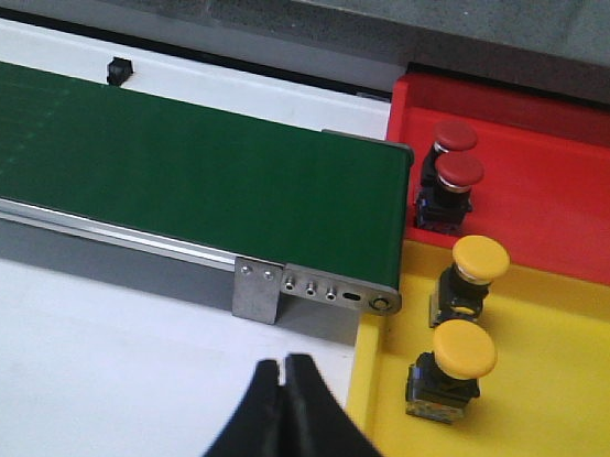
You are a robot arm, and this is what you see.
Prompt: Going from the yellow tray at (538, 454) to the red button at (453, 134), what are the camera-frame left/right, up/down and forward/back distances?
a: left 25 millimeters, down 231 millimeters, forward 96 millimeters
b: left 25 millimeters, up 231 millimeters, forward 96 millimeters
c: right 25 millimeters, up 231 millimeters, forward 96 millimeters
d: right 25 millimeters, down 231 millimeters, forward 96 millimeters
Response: b

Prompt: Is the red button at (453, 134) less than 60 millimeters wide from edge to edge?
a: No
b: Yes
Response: b

